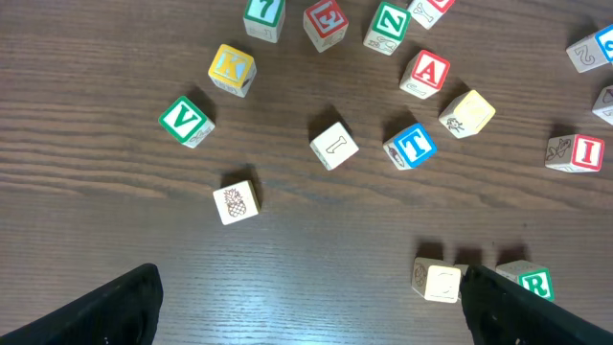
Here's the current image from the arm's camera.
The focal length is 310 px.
[request] Suppose the yellow-faced cube located at (466, 115) and a cup placed at the exact middle of the image trade positions. Which way does the yellow-faced cube located at (466, 115) travel, right or left?
A: right
B: left
[reply] B
[request] If something were placed exactly halfway between the white picture cube located at (332, 145) and the yellow-faced cube located at (466, 115), would it appear to the right of the white picture cube located at (332, 145)?
A: no
B: yes
[reply] B
[request] Would pushing the red-faced cube located at (426, 71) away from the white picture cube located at (332, 145) send it rightward in this image?
A: yes
B: no
[reply] A
[request] Which is safer from a crop that removes the bottom part of the photo, the white picture cube located at (332, 145) or the red-faced cube located at (426, 71)?
A: the white picture cube
B: the red-faced cube
[reply] B
